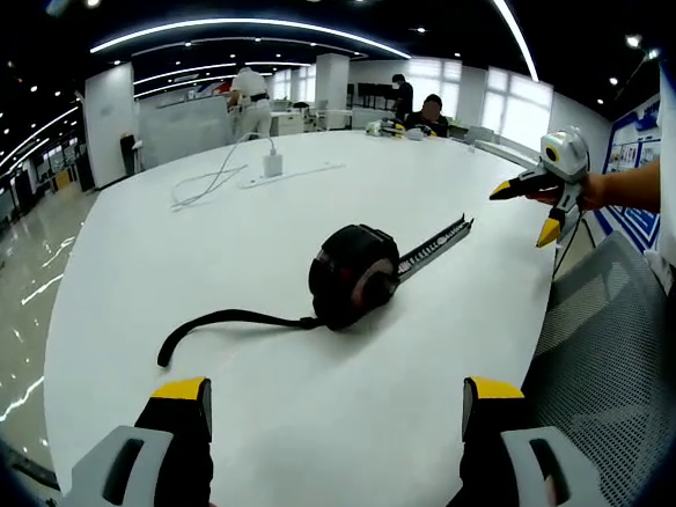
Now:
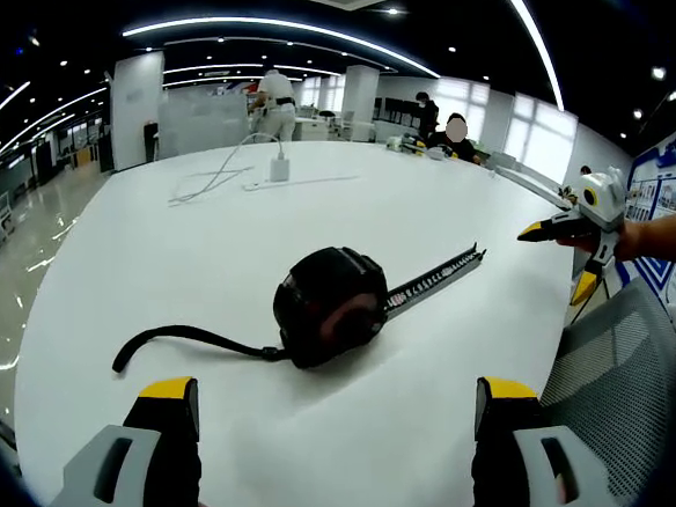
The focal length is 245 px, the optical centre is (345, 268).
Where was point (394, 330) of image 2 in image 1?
[405, 292]
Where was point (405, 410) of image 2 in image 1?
[427, 355]
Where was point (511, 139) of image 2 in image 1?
[487, 113]
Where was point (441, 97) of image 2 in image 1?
[414, 77]
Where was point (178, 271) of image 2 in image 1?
[200, 268]
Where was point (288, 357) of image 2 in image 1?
[323, 323]
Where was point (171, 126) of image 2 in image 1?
[152, 135]
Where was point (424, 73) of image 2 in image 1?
[394, 55]
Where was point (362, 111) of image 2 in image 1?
[336, 99]
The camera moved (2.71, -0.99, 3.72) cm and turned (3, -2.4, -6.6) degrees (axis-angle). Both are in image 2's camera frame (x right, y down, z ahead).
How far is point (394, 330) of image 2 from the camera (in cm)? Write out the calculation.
Match in image 1: (405, 292)
Lens distortion: small
Without the rotation = (405, 292) rotated by (-3, 2.4, 6.6) degrees = (412, 313)
Parallax in x = 412 − 394 = 18 px
Pixels from centre = 412 − 345 = 67 px
Depth = (focal length × move right − pixels from centre × move ahead) / parallax = (245 × 2.71 − 67 × 3.72) / 18 = (663.95 − 249.24) / 18 = 414.71 / 18 = 23.0 cm
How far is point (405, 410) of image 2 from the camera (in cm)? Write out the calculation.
Match in image 1: (427, 355)
Lens distortion: too large to triangulate
Depth by eye ≈ 16.1 cm
